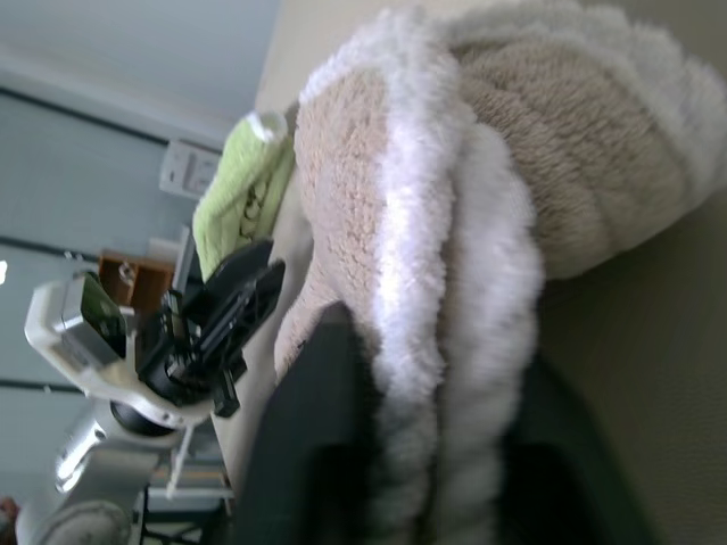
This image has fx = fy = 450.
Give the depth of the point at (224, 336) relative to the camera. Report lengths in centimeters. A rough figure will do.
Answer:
Depth: 25 centimeters.
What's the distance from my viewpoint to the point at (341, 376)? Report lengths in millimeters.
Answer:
62 millimeters.
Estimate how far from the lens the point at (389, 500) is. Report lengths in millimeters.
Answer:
62 millimeters from the camera.
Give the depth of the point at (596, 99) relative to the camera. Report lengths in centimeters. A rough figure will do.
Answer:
Its depth is about 7 centimeters.
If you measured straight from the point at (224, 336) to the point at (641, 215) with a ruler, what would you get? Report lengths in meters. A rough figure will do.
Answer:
Roughly 0.22 meters in a straight line.
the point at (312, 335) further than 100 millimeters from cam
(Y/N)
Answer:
N
